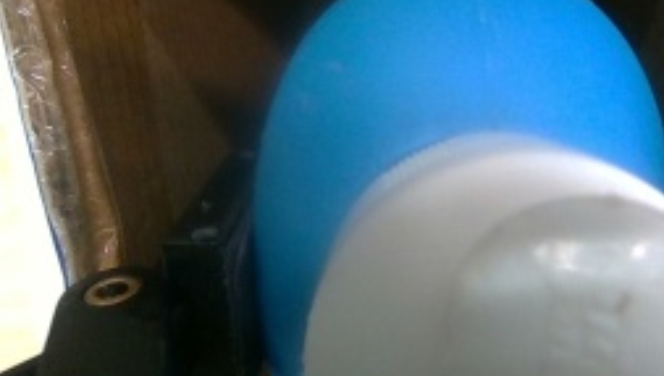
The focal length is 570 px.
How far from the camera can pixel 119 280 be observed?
7.4 cm

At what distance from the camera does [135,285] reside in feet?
0.23

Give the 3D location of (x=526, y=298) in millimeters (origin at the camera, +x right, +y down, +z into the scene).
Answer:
(18, 10, 52)

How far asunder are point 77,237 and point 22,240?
0.832 ft

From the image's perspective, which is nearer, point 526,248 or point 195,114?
point 526,248

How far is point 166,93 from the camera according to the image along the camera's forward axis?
0.09m

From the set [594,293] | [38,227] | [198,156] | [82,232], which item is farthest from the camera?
[38,227]

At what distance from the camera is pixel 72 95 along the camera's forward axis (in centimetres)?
7.4

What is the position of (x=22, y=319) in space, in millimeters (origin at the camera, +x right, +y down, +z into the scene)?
(-154, 65, 304)

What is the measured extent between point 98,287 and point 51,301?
25.7cm

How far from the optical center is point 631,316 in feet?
0.17

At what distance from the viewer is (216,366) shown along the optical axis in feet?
0.25

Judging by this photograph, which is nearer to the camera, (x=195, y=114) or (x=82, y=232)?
(x=82, y=232)

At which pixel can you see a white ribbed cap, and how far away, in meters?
[526,311], 0.052 meters

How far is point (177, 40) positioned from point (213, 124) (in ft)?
0.05

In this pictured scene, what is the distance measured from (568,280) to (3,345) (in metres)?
0.33

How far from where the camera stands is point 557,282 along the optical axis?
0.05 m

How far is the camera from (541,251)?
52 mm

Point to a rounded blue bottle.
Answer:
[460, 77]
